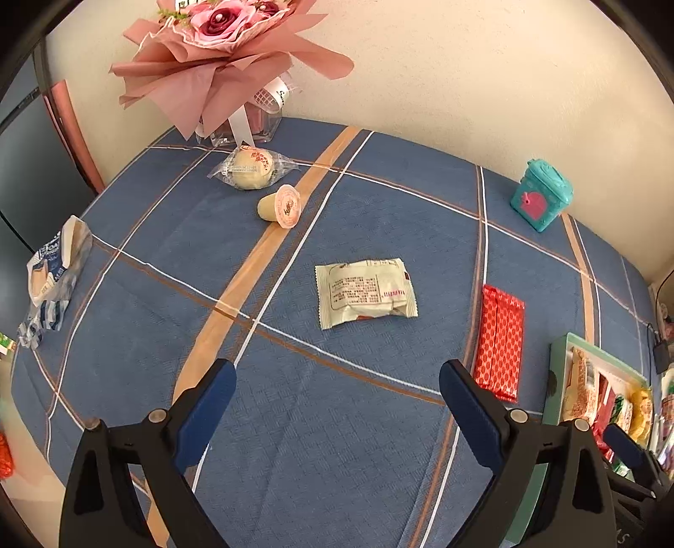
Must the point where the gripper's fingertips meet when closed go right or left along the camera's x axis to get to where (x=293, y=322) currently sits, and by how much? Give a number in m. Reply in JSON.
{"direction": "left", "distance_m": 0.037}

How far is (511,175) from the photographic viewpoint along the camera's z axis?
379 millimetres

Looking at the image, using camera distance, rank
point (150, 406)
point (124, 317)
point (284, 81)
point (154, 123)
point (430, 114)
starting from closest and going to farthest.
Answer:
point (150, 406), point (124, 317), point (284, 81), point (430, 114), point (154, 123)

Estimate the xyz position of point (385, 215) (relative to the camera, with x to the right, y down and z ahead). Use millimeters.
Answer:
(57, -86, 287)

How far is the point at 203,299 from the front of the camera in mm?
228

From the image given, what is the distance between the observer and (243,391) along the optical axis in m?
0.192

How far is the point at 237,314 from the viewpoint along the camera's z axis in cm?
22.4

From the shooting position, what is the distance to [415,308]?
21.8 cm

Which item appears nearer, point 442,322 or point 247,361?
point 247,361

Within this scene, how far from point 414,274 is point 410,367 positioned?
9.4 centimetres

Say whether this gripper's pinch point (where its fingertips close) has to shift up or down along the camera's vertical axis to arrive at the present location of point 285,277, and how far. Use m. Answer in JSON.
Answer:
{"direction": "up", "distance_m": 0.047}

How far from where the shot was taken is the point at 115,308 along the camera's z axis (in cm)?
21.5

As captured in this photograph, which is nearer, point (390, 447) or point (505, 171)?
point (390, 447)

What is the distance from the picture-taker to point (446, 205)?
302 mm

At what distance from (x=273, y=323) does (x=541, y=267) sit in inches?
13.45

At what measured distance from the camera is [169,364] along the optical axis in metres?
0.195

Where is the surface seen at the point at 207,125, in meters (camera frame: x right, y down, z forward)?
(-0.158, -0.203, 0.243)

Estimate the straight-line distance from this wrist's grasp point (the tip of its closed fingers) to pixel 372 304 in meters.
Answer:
0.095

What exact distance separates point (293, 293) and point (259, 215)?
0.103m

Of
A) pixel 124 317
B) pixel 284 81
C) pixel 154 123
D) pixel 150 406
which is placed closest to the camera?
pixel 150 406

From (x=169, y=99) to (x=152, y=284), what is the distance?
216 millimetres

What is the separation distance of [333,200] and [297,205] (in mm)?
46

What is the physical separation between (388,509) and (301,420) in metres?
0.108

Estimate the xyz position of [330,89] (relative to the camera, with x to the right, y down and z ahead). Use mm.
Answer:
(-10, -371, 374)

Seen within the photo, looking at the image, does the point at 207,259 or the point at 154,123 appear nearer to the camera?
the point at 207,259

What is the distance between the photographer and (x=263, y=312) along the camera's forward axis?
22.6 cm

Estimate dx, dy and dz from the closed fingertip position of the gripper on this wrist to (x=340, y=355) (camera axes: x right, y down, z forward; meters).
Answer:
(0.004, 0.020, 0.082)
